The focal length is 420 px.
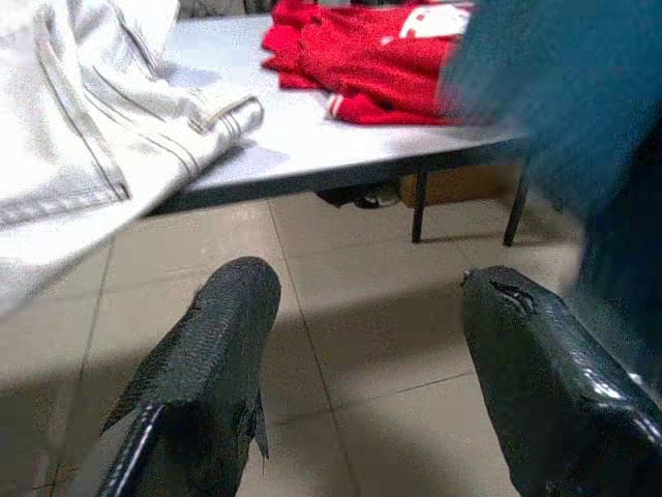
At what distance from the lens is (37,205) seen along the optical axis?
0.698 ft

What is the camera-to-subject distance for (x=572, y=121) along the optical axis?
17.5 cm

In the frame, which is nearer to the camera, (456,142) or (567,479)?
(567,479)

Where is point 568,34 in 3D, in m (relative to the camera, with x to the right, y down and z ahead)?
(0.093, -0.087, 0.165)

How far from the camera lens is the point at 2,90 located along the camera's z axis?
9.40 inches

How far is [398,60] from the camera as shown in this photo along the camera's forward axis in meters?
0.359

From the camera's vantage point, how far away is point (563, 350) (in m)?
0.064

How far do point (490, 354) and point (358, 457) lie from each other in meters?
0.932

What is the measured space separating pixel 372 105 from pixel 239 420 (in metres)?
0.316

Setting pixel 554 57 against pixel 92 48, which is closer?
pixel 554 57

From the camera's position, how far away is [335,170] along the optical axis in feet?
0.917

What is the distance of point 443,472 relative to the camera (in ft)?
2.889

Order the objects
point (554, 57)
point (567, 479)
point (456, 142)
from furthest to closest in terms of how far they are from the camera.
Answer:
point (456, 142)
point (554, 57)
point (567, 479)

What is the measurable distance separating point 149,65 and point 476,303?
41.4 centimetres

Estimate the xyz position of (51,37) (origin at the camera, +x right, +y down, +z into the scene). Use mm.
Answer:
(-185, -142, 272)

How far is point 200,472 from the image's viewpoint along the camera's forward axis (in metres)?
0.062

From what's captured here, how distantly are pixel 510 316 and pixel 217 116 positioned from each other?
0.242m
